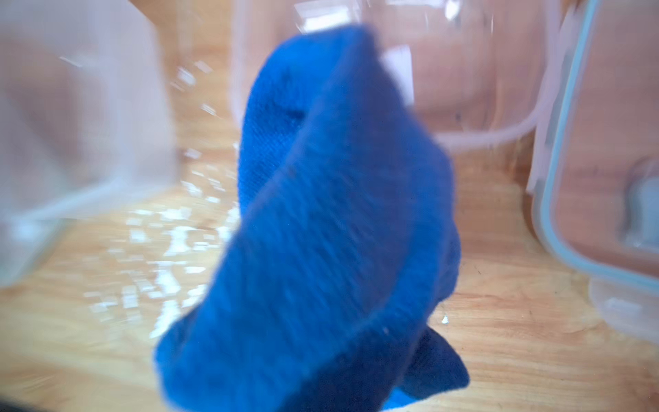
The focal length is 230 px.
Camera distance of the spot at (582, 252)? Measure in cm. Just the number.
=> 16.5
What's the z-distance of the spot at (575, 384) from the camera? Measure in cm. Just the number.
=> 16.4
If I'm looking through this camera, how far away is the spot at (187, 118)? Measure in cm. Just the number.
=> 24.4
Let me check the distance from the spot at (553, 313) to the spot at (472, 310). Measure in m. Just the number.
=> 0.054
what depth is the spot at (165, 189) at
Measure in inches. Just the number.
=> 9.6
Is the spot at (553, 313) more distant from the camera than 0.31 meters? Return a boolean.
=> false
